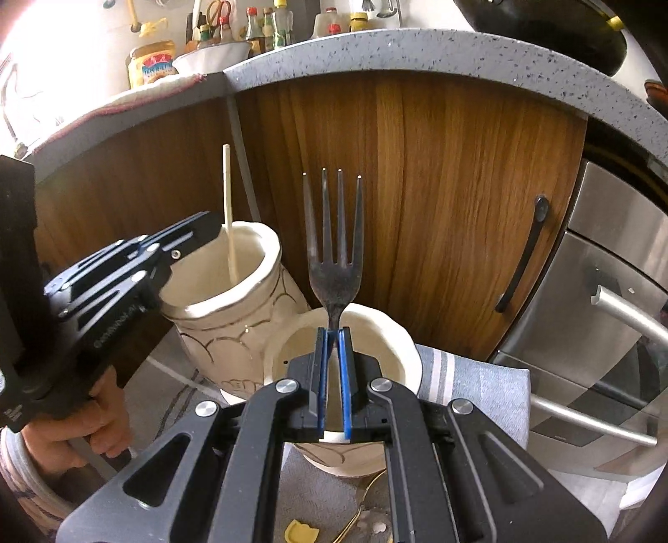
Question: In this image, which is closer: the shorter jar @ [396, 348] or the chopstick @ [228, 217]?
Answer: The shorter jar, I think.

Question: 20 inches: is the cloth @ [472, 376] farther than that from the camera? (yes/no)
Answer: no

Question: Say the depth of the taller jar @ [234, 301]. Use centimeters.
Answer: Looks like 11.4 centimeters.

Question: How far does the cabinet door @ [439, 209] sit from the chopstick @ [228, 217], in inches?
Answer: Around 8.6 inches, point to point.

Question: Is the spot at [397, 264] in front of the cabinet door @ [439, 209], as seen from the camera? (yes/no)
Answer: no

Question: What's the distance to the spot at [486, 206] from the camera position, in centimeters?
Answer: The camera is 22.4 centimeters from the spot at [486, 206].

